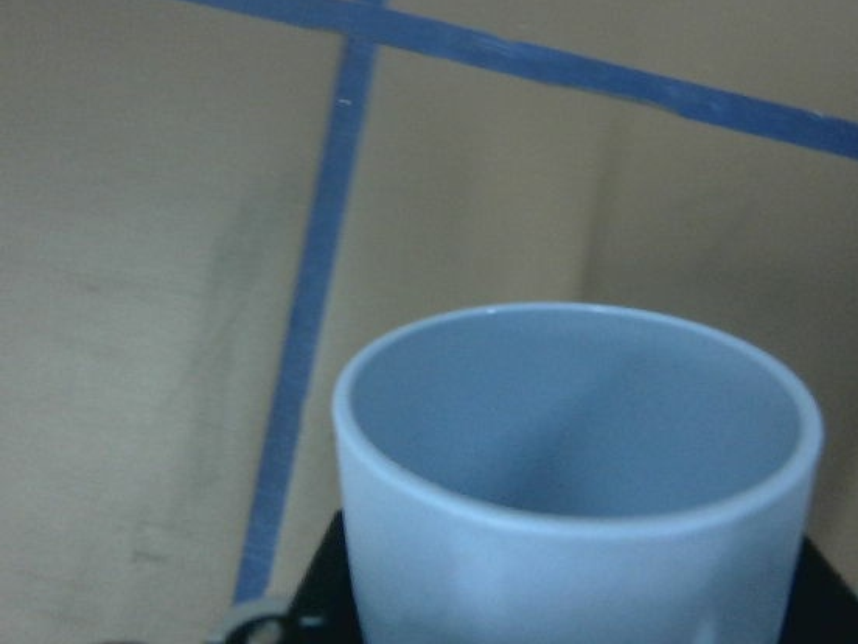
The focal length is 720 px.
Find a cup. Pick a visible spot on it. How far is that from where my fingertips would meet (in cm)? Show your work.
Where the fingertips would meet: at (554, 533), depth ≈ 16.0 cm
Cup: at (571, 473), depth ≈ 15.7 cm
Ahead = object depth - fingertip depth = 15.7 - 16.0 = -0.3 cm
Right of the fingertips ≈ 0.3 cm
Down from the fingertips ≈ -1.4 cm
Distance = √(ahead² + right² + down²) = √((-0.3)² + 0.3² + (-1.4)²) = 1.5 cm
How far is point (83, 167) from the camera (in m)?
0.211
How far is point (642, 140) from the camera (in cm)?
20.8
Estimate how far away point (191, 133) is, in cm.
20.9
